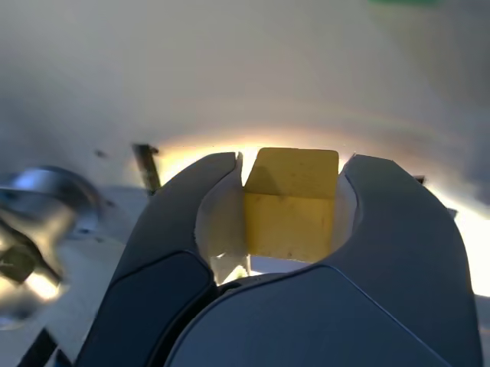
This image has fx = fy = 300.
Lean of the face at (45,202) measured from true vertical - 4°
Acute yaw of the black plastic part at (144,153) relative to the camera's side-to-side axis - 85°
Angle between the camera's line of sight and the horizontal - 56°
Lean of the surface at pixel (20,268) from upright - 19°
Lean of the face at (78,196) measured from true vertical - 50°
